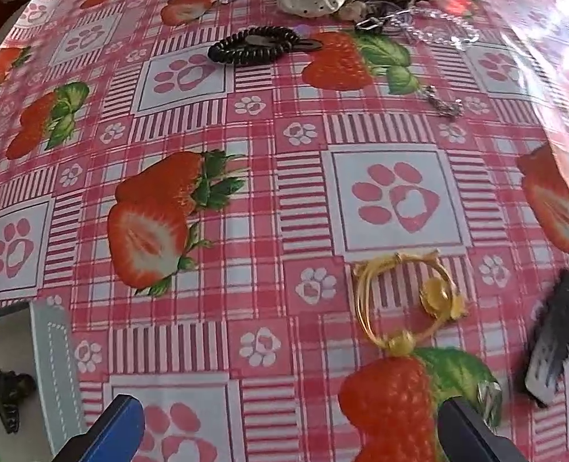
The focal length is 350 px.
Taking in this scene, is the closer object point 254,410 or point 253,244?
point 254,410

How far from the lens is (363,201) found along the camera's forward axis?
19.0 centimetres

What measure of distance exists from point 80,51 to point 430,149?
33.7 centimetres

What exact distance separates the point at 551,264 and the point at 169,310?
22.1cm

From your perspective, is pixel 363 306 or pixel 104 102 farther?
pixel 104 102

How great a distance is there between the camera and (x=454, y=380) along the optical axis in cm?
14.8

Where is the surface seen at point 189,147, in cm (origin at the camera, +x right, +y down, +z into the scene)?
(-5.9, -5.4, 21.3)

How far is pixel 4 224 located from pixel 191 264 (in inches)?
6.64

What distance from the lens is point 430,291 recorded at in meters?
0.162

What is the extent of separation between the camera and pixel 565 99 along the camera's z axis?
226 millimetres

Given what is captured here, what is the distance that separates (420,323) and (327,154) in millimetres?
107

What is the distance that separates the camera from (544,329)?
5.84 inches

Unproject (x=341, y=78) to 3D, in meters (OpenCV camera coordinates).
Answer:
(0.039, -0.108, 0.231)

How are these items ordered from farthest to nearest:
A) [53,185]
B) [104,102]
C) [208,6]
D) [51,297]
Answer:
[208,6] → [104,102] → [53,185] → [51,297]

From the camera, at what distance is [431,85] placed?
22.7 cm

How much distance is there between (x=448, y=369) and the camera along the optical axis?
0.150m

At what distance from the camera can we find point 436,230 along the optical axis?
180 millimetres

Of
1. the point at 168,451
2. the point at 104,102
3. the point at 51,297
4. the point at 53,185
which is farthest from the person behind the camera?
the point at 104,102

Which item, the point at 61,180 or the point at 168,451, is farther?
the point at 61,180

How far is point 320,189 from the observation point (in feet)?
0.637

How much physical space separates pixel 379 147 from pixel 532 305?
0.419 ft

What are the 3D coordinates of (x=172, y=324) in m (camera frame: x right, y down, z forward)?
(-0.057, 0.046, 0.169)

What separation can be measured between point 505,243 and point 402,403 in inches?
4.28
